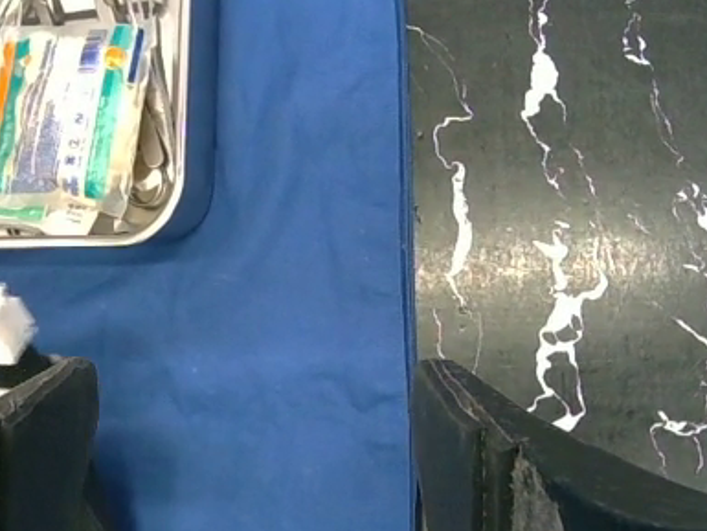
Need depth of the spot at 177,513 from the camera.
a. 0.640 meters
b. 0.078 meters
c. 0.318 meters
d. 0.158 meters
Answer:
c
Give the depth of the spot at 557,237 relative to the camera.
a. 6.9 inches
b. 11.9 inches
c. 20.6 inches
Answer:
b
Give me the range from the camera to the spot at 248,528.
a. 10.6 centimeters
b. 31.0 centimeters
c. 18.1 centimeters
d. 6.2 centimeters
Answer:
b
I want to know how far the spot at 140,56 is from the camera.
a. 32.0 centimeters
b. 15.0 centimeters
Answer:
a
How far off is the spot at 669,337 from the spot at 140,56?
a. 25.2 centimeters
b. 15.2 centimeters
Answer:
a
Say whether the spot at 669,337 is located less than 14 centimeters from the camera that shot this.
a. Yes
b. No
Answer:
b
